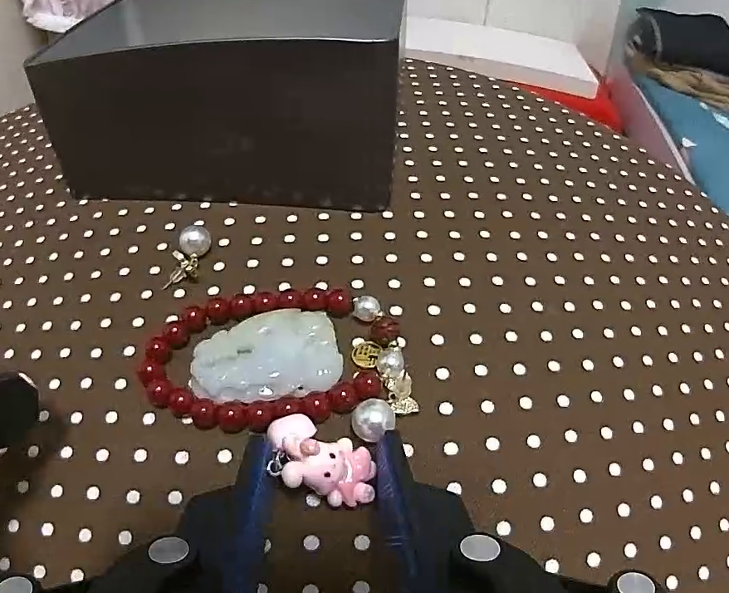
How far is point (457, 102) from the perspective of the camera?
0.263m

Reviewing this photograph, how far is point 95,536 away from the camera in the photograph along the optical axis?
0.353ft

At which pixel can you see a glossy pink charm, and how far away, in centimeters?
(329,463), 11.8 centimeters

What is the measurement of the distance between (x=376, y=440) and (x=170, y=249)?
10.6cm

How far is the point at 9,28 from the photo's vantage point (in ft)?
2.210

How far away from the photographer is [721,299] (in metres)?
0.173

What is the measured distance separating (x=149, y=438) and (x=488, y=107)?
0.231m

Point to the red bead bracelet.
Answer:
(232, 416)

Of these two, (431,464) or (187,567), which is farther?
(431,464)

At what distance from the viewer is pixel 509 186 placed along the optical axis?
0.691ft

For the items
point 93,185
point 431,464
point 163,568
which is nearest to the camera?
point 163,568

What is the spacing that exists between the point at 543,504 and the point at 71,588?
0.360 feet

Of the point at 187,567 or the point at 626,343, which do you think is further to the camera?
the point at 626,343

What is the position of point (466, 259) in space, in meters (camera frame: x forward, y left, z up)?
(0.179, -0.036, 0.013)

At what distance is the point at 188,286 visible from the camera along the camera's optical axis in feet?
0.546

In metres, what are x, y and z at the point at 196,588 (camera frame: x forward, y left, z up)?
(0.067, 0.026, -0.045)

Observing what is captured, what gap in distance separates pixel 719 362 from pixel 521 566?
13.2 cm

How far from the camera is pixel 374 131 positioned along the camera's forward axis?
6.63 inches

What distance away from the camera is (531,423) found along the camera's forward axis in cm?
13.6
